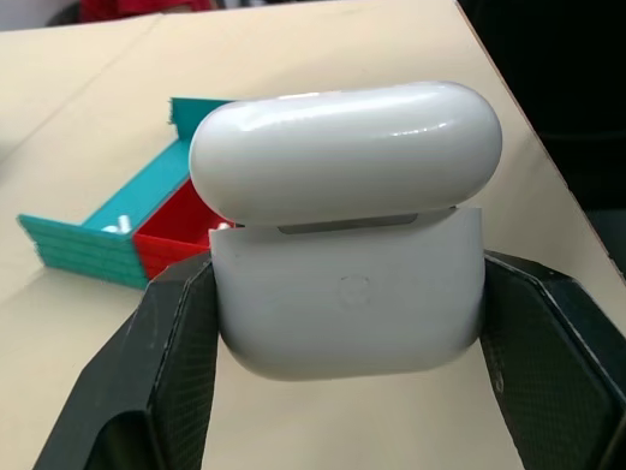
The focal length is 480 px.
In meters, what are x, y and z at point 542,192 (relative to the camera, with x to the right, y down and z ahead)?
(0.129, -0.024, 0.272)

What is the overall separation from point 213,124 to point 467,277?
2.00 inches

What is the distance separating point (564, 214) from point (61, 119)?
1.330 feet

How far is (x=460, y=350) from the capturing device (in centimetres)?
8.6

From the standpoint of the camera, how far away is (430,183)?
0.076 metres

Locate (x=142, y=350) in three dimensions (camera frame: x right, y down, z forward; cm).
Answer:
(-2.3, 1.6, 6.3)

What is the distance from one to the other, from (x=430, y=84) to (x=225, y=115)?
34 millimetres

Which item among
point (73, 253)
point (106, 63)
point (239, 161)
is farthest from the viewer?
point (106, 63)

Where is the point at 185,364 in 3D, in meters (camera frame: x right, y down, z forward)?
(-0.019, 0.019, 0.068)

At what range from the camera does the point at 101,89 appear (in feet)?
1.527

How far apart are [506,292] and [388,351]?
0.023 metres

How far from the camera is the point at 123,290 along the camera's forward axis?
230mm

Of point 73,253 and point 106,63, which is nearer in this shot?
point 73,253

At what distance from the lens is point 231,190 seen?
0.075 meters

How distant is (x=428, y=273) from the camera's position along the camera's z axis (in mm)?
83

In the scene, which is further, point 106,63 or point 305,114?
point 106,63

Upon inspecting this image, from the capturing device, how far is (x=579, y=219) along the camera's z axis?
0.825 feet

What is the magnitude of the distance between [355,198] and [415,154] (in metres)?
0.011

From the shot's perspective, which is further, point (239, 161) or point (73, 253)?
point (73, 253)

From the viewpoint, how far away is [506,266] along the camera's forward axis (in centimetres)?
8.5

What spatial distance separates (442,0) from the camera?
2.100 ft

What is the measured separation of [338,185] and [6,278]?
0.798 feet

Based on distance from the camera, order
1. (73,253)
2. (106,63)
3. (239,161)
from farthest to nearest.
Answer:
(106,63) → (73,253) → (239,161)
